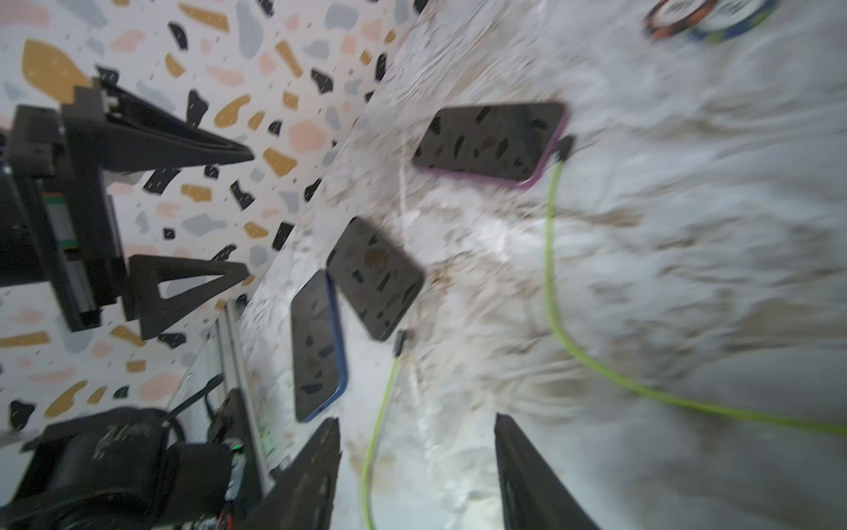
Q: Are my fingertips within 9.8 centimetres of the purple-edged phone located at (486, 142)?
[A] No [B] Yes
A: A
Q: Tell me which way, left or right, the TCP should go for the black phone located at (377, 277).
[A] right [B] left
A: B
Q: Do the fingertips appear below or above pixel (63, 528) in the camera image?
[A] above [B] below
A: A
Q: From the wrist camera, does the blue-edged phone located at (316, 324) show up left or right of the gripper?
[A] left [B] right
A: A
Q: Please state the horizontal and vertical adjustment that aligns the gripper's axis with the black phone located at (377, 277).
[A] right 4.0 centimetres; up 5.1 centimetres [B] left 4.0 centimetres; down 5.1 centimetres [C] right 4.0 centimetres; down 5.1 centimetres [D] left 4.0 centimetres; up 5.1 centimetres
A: B
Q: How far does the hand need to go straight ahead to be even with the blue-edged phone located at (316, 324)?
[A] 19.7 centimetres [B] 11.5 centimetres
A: A
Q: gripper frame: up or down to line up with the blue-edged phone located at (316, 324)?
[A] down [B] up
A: A
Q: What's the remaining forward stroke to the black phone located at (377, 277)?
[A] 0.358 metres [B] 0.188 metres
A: B
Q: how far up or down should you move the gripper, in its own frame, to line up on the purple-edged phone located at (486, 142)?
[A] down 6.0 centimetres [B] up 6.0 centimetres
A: B
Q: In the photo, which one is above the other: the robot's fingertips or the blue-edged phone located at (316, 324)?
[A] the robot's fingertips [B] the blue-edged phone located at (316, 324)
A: B
